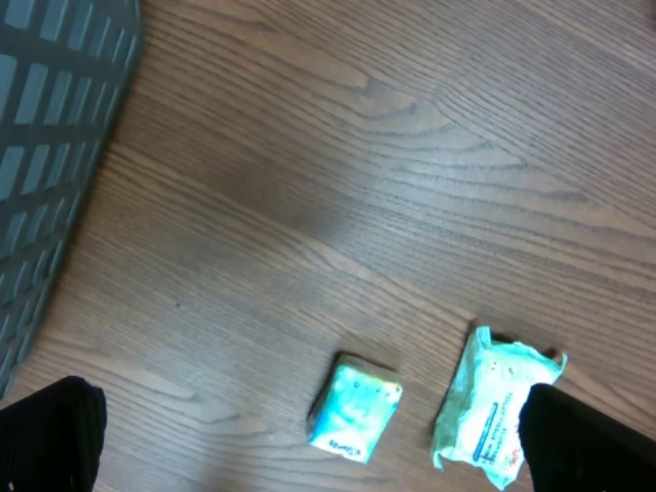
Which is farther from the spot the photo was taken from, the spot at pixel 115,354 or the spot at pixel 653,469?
the spot at pixel 115,354
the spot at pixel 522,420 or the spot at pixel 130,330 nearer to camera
the spot at pixel 522,420
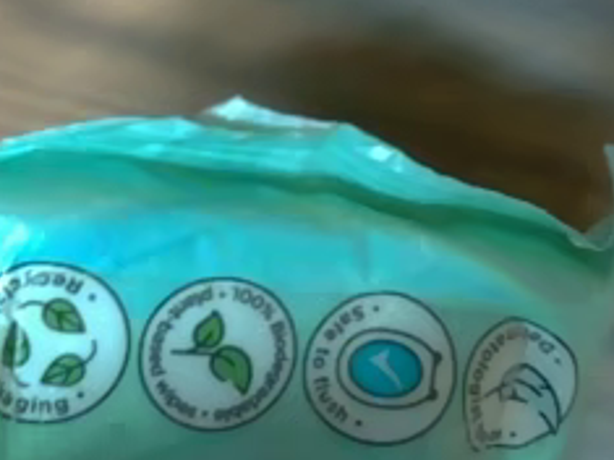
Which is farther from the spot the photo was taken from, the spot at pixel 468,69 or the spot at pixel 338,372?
the spot at pixel 468,69
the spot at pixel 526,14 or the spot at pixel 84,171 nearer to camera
the spot at pixel 84,171
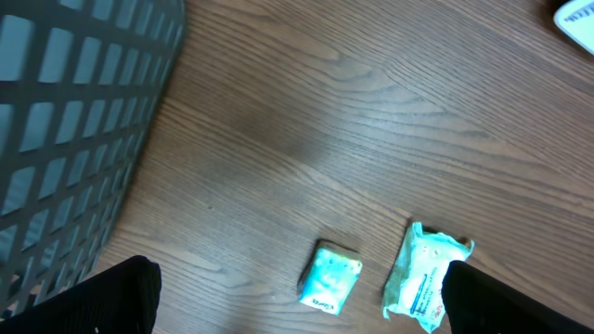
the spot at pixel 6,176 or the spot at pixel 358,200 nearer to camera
the spot at pixel 6,176
